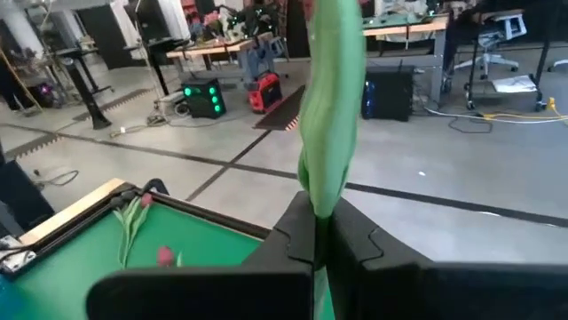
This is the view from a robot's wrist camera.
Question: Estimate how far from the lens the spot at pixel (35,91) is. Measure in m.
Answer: The camera is 5.078 meters from the spot at pixel (35,91).

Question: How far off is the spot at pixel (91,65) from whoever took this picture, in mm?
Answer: 5543 millimeters from the camera.

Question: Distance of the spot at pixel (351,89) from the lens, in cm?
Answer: 7.4 centimeters or so.

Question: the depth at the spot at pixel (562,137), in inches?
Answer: It's about 83.1 inches away.

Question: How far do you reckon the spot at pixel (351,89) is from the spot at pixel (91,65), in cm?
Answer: Approximately 684.8 centimeters.

